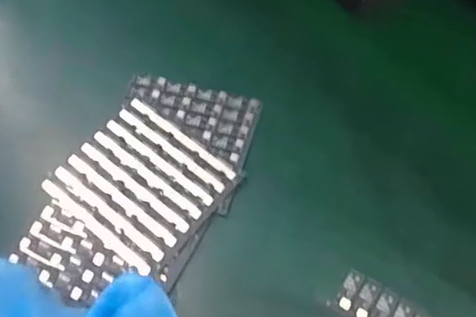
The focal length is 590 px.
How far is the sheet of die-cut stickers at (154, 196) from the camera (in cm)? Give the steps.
Edge pixels: (87, 141), (197, 233)
True span ~ 10.1 cm
Span in pixels = sqrt((197 - 87)**2 + (233 - 141)**2) = 143 px
Distance = focal length * true span / span in pixels = 590 * 10.1 / 143 = 41.7 cm
